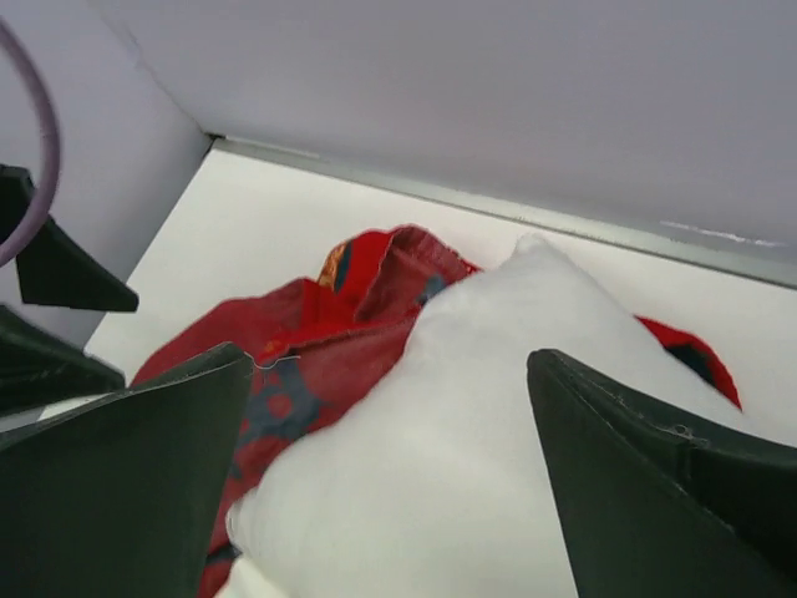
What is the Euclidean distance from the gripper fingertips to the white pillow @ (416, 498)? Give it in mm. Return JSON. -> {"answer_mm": 154}
